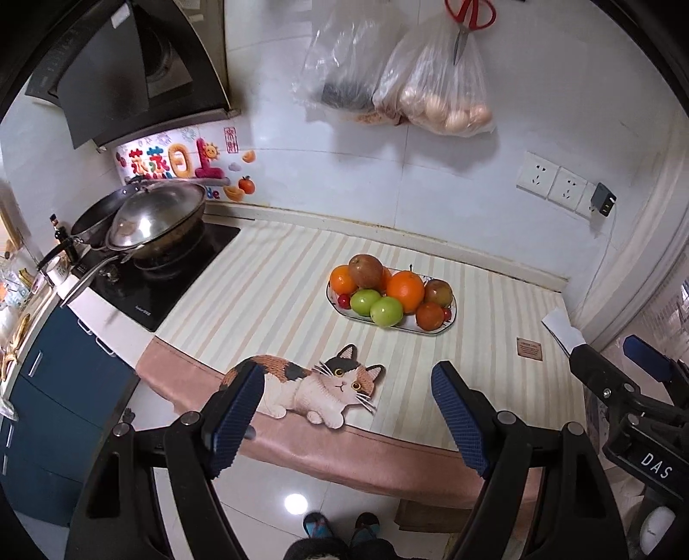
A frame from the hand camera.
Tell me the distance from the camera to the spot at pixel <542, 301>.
58.6 centimeters.
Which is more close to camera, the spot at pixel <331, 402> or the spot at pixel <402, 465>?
The spot at pixel <402, 465>.
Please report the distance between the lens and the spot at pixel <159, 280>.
59.5 centimeters.
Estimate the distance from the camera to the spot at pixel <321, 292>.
58.9 centimeters.
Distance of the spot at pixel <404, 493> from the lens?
33.1 centimeters.
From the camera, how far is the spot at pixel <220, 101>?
43.7 centimeters.
